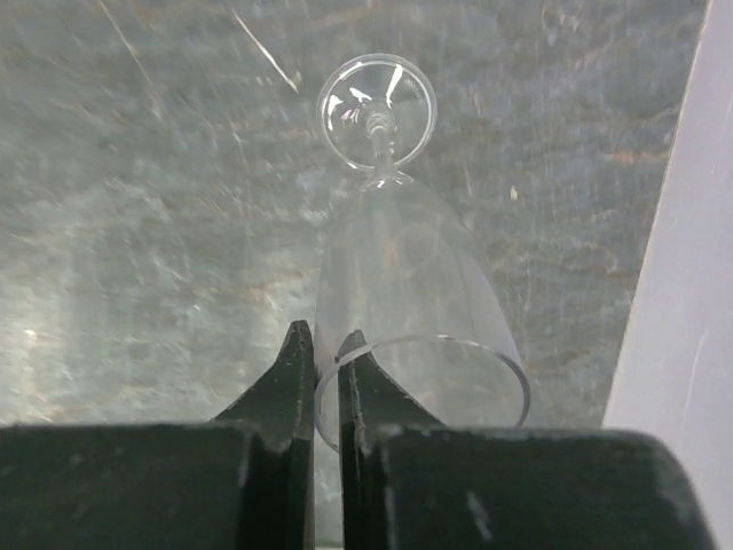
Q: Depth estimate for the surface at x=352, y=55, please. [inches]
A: ~14.8 in
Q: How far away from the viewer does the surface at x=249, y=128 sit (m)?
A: ~0.362 m
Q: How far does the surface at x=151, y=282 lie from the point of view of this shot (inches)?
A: ~14.1 in
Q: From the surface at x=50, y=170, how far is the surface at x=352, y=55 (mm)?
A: ~233 mm
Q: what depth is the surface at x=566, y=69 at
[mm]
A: ~427 mm
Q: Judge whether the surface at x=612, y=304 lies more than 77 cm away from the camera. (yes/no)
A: no
